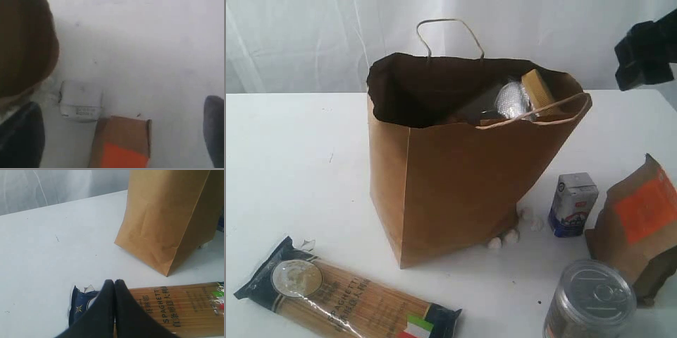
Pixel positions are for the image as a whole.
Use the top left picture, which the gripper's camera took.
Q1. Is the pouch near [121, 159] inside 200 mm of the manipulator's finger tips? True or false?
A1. true

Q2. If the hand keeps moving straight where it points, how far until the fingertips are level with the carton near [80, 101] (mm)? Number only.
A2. 166

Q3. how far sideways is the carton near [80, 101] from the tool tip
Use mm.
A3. 42 left

